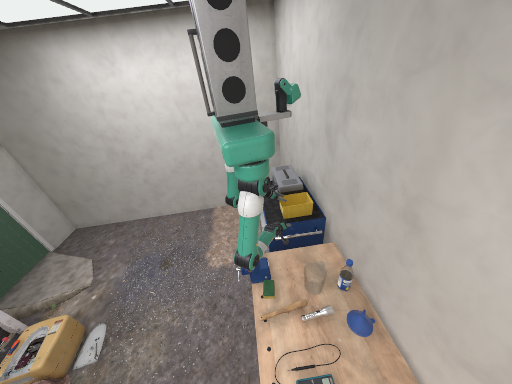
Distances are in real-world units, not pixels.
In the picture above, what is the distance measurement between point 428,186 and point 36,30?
349.9 centimetres

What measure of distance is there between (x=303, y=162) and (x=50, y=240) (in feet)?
12.807

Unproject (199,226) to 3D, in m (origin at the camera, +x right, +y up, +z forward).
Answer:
(-0.902, -0.551, 2.949)

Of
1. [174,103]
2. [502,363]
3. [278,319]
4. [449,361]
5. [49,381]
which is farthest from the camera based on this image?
[174,103]

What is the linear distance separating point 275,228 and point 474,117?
0.729 meters

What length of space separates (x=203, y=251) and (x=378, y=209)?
88.02 inches

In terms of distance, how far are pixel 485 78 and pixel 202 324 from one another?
2.281m

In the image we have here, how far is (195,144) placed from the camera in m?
2.688

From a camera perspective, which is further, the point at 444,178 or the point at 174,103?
the point at 174,103

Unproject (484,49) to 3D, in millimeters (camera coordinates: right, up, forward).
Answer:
(490, 305, 396)

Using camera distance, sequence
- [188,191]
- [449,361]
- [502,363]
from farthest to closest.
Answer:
[188,191] → [449,361] → [502,363]

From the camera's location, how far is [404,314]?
749 mm

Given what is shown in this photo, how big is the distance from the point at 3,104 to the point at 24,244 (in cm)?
175.0

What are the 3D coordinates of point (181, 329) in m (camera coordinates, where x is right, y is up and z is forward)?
(-0.708, -1.307, 1.756)

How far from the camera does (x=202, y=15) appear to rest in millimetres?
513

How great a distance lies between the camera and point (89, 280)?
2.314 metres

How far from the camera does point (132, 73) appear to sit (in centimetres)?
217.0

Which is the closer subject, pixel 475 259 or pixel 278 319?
pixel 475 259

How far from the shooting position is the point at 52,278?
2.346 meters

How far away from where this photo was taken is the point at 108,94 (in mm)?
2256

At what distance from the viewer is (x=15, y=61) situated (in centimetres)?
201.0

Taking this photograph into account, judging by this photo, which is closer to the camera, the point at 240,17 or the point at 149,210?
the point at 240,17

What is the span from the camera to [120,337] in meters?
1.757
